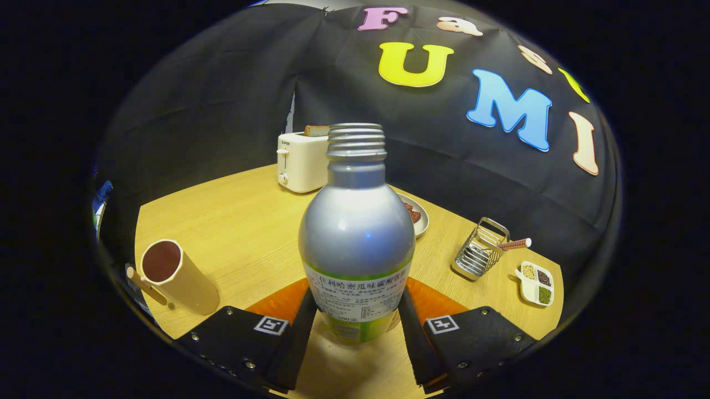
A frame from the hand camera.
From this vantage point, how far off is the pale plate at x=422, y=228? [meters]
Around 0.380 meters.
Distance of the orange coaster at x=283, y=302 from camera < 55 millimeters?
no
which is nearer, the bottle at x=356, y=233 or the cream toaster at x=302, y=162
Should be the bottle.
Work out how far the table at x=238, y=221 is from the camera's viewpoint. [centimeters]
The camera is 36.0 centimeters from the table at x=238, y=221.
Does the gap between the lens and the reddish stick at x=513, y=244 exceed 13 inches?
no
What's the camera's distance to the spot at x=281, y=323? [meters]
About 0.068 meters.
